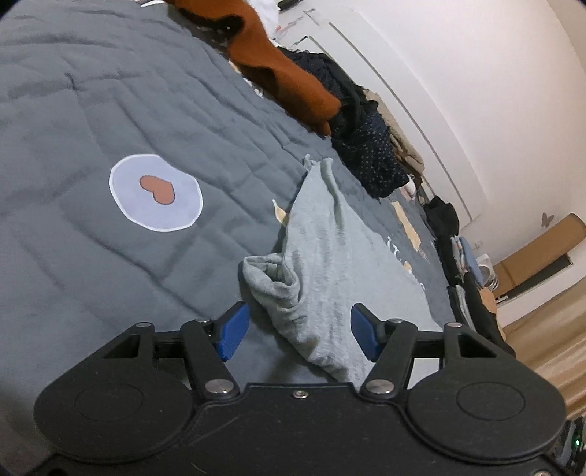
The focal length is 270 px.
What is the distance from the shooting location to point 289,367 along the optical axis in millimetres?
171

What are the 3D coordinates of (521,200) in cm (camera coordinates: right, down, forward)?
(175.3, -33.0, 163.7)

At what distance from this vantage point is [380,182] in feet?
2.08

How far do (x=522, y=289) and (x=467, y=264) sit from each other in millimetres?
1101

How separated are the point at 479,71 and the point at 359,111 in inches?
58.75

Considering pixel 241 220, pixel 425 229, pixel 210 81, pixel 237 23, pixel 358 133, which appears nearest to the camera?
pixel 241 220

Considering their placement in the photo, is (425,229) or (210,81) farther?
(425,229)

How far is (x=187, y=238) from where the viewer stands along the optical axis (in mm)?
161

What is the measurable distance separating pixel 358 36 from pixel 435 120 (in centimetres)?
73.7

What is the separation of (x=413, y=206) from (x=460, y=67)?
106.5 centimetres

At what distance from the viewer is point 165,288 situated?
13.1cm

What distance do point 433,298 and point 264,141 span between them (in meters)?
0.60

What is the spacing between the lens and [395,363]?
0.230 feet

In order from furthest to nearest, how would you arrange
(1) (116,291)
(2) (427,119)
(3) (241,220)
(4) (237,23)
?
1. (2) (427,119)
2. (4) (237,23)
3. (3) (241,220)
4. (1) (116,291)

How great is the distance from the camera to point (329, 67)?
0.68m

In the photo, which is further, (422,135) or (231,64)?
(422,135)

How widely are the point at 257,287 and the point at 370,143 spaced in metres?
0.51

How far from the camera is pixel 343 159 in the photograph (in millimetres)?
621

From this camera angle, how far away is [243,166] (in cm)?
25.8

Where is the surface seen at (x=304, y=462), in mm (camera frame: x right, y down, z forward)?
(1, 40, 38)

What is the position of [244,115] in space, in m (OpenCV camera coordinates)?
(-0.073, -0.163, 0.323)

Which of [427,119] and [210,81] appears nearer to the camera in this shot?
[210,81]

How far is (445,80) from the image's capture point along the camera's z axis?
1.38 m
